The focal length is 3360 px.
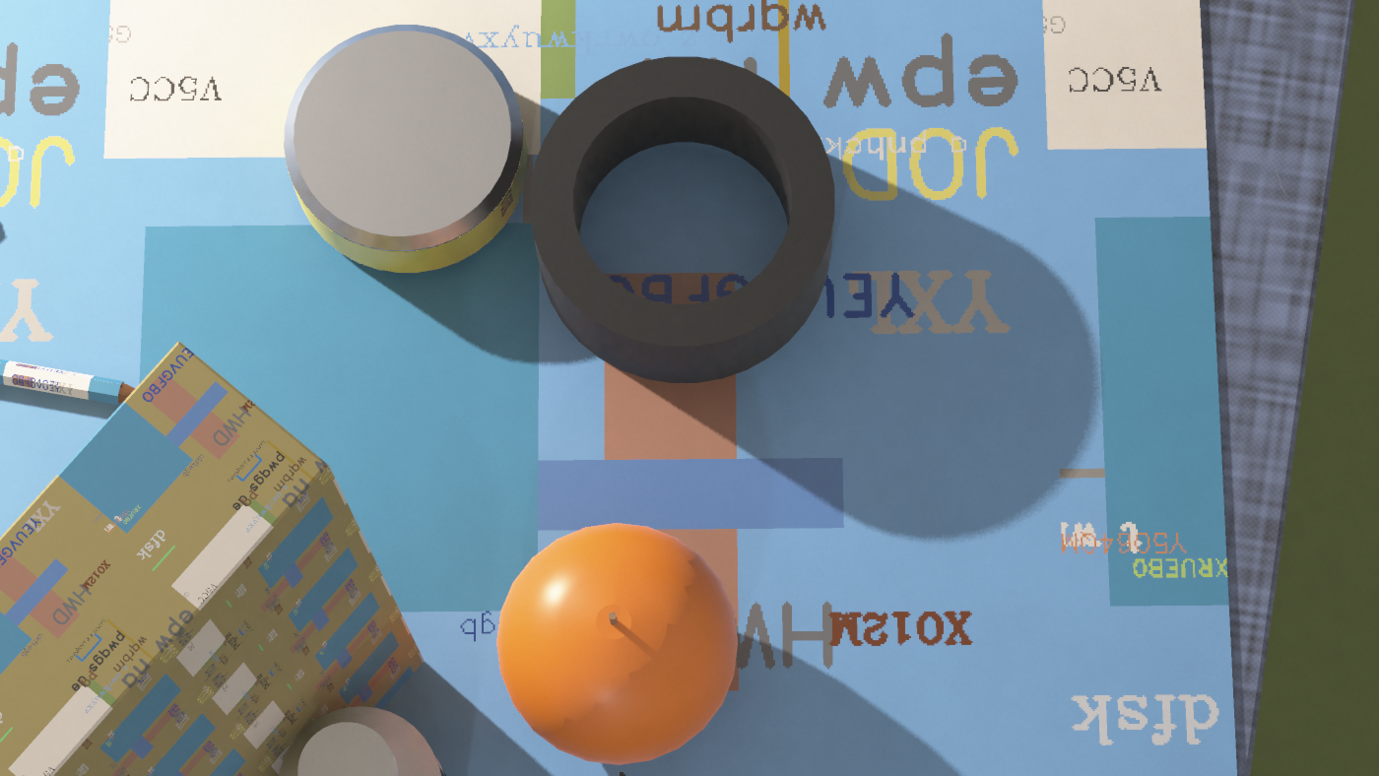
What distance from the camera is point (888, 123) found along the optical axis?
122.2cm

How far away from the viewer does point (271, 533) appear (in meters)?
0.89

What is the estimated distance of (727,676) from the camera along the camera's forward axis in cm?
112.2

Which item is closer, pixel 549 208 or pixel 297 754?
pixel 297 754

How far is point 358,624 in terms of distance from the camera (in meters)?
1.05

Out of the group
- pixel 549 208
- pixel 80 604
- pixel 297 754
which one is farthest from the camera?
pixel 549 208

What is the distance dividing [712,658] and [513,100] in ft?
0.72

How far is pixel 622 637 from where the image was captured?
3.600 feet

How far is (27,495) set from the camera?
1.19m

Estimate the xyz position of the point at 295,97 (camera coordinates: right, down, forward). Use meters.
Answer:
(-0.140, -0.103, 1.193)

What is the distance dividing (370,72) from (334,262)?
71 mm

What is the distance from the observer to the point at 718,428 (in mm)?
1193

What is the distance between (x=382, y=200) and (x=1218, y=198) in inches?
11.86

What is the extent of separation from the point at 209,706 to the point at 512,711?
0.22 meters

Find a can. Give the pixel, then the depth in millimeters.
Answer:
(406, 148), 1185 millimeters

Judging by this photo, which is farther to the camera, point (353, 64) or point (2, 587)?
point (353, 64)

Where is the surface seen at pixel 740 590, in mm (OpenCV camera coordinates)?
(18, 71, 1177)

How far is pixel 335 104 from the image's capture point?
1.19 metres
